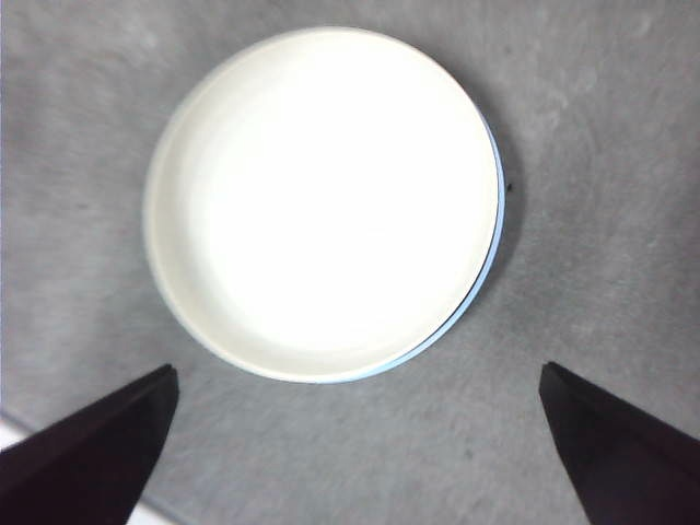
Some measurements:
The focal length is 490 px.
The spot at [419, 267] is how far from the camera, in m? 0.285 m
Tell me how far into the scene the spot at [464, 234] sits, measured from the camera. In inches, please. 10.7 in
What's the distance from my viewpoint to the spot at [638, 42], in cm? 28.0 cm
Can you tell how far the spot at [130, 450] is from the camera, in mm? 102 mm
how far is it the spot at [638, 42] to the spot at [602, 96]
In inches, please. 1.5 in
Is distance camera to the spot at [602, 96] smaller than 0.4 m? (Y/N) Y
